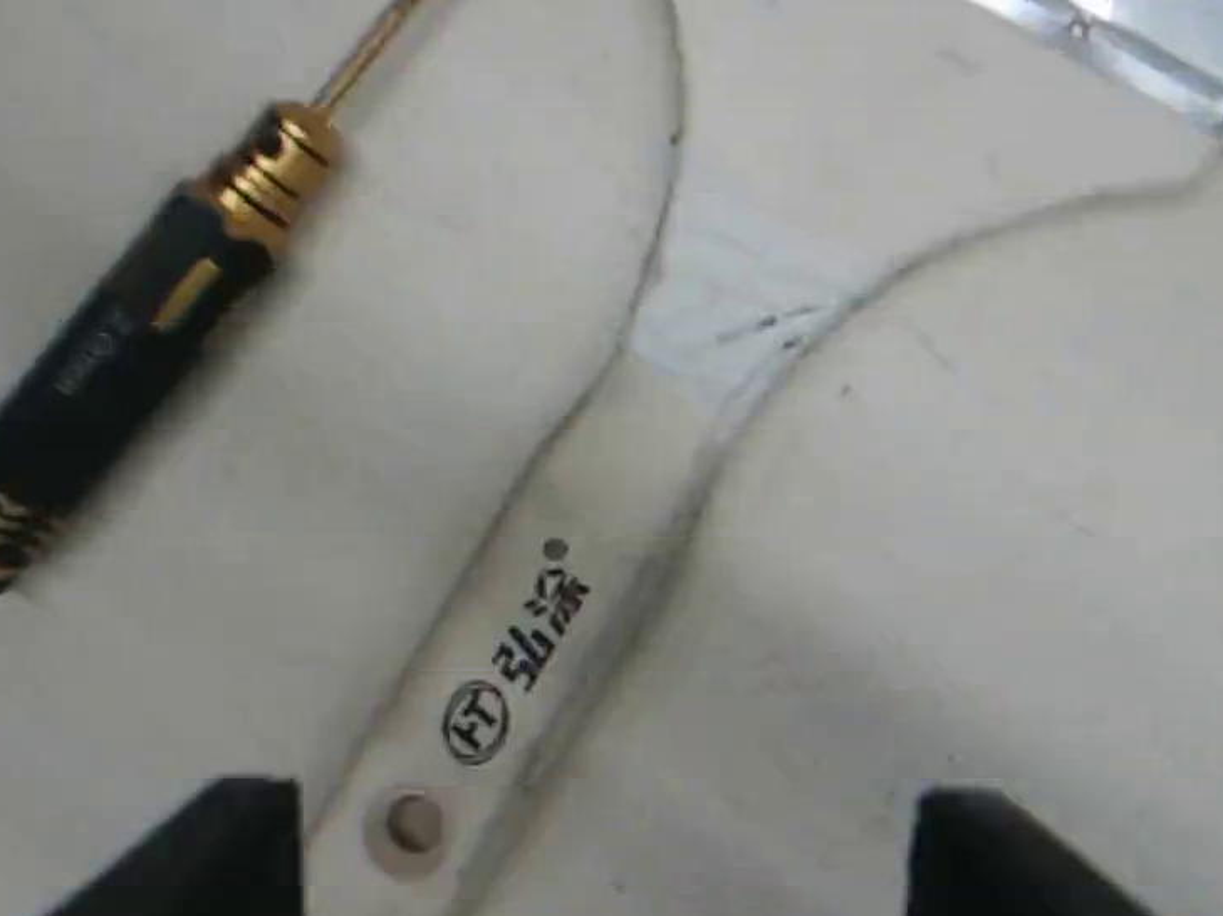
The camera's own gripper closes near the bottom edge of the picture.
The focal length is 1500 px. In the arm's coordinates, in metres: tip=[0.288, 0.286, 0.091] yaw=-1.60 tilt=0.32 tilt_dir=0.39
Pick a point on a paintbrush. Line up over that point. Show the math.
Paintbrush: at (522, 655)
Going straight down, the gripper lands at: (683, 687)
Offset right in the image ≈ -0.024 m
Offset up in the image ≈ 0.004 m
Image right, in the arm's axes = (cos(yaw), sin(yaw)) = (cos(-1.60), sin(-1.60)) = (-0.029, -1.000)
Image up, in the arm's axes = (-sin(yaw), cos(yaw)) = (1.000, -0.029)
Move = offset right · image right + offset up · image up = -0.024 · (-0.029, -1.000) + 0.004 · (1.000, -0.029) = (0.005, 0.024) m
Target = tip + move = (0.288, 0.286) + (0.005, 0.024) = (0.293, 0.310) m
Length of the move = √(0.005² + 0.024²) = 0.025 m
Already lined up (within 0.02 m)? 0.025 ≥ 0.02, so no
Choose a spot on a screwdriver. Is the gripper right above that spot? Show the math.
Screwdriver: at (86, 369)
Going straight down, the gripper lands at: (683, 687)
Offset right in the image ≈ -0.090 m
Offset up in the image ≈ 0.044 m
Image right, in the arm's axes = (cos(yaw), sin(yaw)) = (cos(-1.60), sin(-1.60)) = (-0.029, -1.000)
Image up, in the arm's axes = (-sin(yaw), cos(yaw)) = (1.000, -0.029)
Move = offset right · image right + offset up · image up = -0.090 · (-0.029, -1.000) + 0.044 · (1.000, -0.029) = (0.047, 0.089) m
Target = tip + move = (0.288, 0.286) + (0.047, 0.089) = (0.335, 0.375) m
Length of the move = √(0.047² + 0.089²) = 0.101 m
Lined up (within 0.02 m)? 0.101 ≥ 0.02, so no
